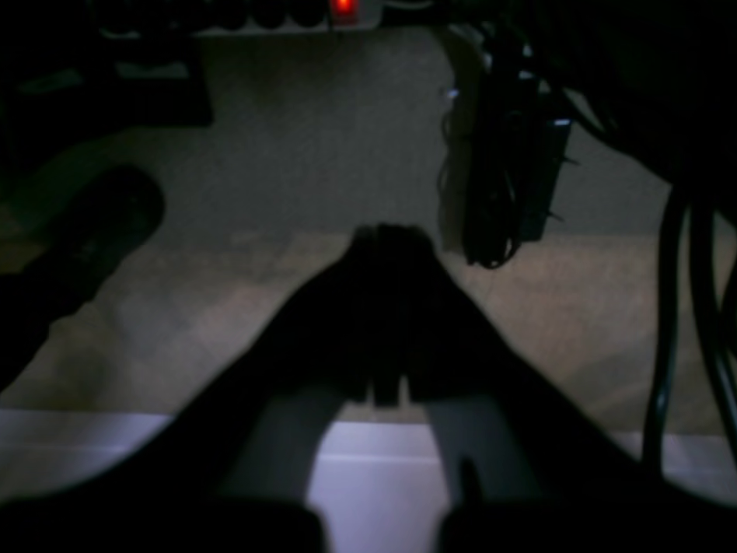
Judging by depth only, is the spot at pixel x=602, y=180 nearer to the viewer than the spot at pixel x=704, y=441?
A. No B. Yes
B.
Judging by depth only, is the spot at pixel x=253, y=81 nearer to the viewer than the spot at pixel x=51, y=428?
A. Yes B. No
A.
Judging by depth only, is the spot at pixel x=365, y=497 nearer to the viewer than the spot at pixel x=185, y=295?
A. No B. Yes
A.
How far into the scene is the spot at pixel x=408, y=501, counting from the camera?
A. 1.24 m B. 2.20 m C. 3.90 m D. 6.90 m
A.
